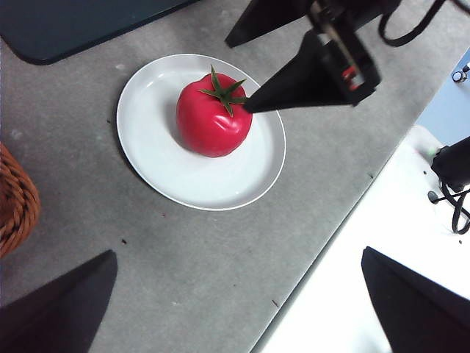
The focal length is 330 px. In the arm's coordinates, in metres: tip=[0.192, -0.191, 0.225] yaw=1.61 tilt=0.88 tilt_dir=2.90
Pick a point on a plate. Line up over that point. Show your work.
Plate: pixel (170, 169)
Going straight down, the gripper lands at: (168, 311)
Gap right in the image ≈ -0.014 m
Gap up in the image ≈ 0.134 m
Image right, in the arm's axes = (cos(yaw), sin(yaw)) = (cos(1.61), sin(1.61)) = (-0.039, 0.999)
Image up, in the arm's axes = (-sin(yaw), cos(yaw)) = (-0.999, -0.039)
Move = gap right × image right + gap up × image up = -0.014 × (-0.039, 0.999) + 0.134 × (-0.999, -0.039) = (-0.133, -0.019) m
New position = tip + move = (0.192, -0.191) + (-0.133, -0.019) = (0.059, -0.210) m
Length of the move = √((-0.133)² + (-0.019)²) = 0.134 m
Lined up to begin with (within 0.02 m)? 0.134 ≥ 0.02, so no
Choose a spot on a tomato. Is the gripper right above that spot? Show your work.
Tomato: pixel (209, 121)
Going straight down, the gripper lands at: (168, 311)
Gap right in the image ≈ 0.013 m
Gap up in the image ≈ 0.159 m
Image right, in the arm's axes = (cos(yaw), sin(yaw)) = (cos(1.61), sin(1.61)) = (-0.039, 0.999)
Image up, in the arm's axes = (-sin(yaw), cos(yaw)) = (-0.999, -0.039)
Move = gap right × image right + gap up × image up = 0.013 × (-0.039, 0.999) + 0.159 × (-0.999, -0.039) = (-0.159, 0.007) m
New position = tip + move = (0.192, -0.191) + (-0.159, 0.007) = (0.033, -0.184) m
Length of the move = √((-0.159)² + 0.007²) = 0.159 m
Lined up (within 0.02 m)? 0.159 ≥ 0.02, so no
